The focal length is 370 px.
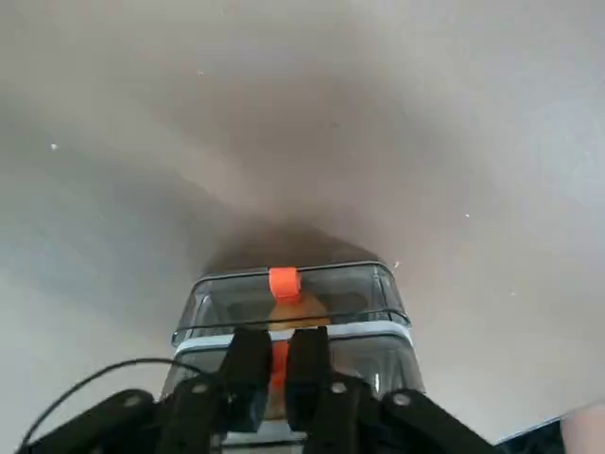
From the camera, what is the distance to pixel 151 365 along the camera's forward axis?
0.296m

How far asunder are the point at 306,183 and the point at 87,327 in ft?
0.659

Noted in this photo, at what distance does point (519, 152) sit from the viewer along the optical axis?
7.42 inches

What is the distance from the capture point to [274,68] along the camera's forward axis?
0.165 metres

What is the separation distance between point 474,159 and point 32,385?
384mm

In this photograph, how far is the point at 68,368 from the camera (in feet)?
0.977

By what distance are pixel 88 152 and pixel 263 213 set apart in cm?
9.6

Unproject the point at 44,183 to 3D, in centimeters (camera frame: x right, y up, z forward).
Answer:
(-14.3, 2.6, 19.9)

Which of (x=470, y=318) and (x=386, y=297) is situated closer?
(x=386, y=297)

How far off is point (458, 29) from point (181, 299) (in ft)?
0.732

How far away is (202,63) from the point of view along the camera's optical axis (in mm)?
164

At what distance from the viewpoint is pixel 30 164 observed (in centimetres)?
19.2

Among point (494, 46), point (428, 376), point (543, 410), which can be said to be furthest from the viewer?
point (543, 410)

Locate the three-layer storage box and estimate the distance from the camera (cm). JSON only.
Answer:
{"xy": [318, 296], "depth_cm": 20.7}

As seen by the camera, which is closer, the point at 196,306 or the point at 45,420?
the point at 196,306

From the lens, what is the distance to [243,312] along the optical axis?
0.204 meters

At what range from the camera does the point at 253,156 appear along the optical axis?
0.624 ft

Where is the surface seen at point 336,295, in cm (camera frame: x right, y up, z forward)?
(1.7, -3.6, 20.7)
